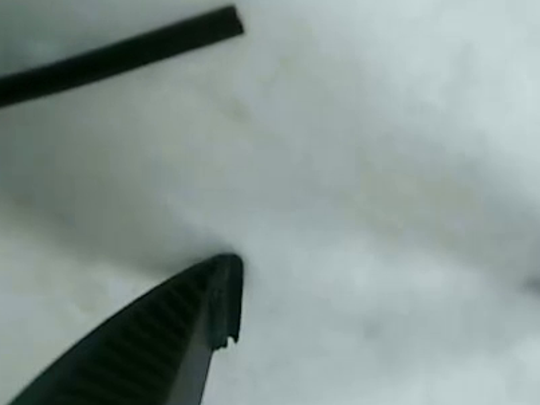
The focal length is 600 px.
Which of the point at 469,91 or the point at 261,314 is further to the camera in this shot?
the point at 261,314

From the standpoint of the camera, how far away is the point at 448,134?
0.12 m

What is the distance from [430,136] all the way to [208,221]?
5.0cm

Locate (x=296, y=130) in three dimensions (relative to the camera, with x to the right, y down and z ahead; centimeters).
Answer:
(0.5, -1.4, 11.8)

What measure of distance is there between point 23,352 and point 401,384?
0.10 m

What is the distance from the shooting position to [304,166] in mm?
123

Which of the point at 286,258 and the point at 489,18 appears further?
the point at 286,258

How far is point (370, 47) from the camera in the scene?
108 millimetres

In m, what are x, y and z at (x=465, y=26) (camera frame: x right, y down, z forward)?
(0.034, -0.031, 0.105)

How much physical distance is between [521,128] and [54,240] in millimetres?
102

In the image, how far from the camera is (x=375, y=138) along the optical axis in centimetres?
11.8

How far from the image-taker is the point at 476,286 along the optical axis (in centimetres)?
13.8

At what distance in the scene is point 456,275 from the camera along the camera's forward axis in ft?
0.45

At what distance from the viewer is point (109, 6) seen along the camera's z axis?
10.7 centimetres

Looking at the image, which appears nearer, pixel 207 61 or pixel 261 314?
pixel 207 61

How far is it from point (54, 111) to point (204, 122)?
2.9 centimetres

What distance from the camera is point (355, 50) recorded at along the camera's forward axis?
0.356ft

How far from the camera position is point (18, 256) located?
0.14 meters

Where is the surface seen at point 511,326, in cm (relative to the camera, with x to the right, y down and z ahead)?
(5.7, 3.0, 14.4)

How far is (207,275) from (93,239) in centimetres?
3.2

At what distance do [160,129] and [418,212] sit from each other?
0.06 meters
